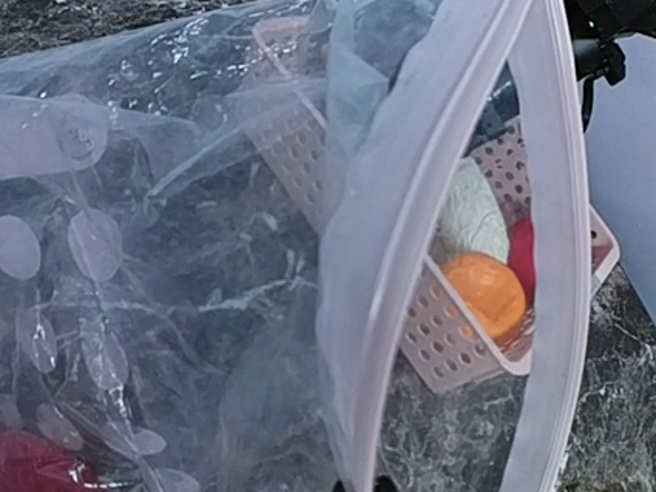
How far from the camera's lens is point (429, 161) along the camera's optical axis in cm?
8.6

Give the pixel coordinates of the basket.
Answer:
(443, 340)

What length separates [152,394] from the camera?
0.263m

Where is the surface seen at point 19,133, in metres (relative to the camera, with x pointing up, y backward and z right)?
(0.072, -0.306, -0.206)

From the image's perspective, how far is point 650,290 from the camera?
59.4 cm

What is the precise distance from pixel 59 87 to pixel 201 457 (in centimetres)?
26.8

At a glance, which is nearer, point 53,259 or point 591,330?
point 53,259

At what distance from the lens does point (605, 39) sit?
0.971 ft

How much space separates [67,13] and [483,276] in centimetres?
39.8

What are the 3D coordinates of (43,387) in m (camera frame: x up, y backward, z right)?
(-0.075, -0.242, -0.147)

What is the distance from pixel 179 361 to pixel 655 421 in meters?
0.464

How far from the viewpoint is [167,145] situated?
340mm

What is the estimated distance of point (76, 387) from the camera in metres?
0.249

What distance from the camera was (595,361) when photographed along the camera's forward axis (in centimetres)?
45.2

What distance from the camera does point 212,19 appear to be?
0.432 m

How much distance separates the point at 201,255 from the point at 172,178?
5.6cm

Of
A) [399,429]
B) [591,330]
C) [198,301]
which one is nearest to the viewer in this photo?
[198,301]

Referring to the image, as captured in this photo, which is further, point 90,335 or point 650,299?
point 650,299

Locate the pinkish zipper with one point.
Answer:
(388, 293)
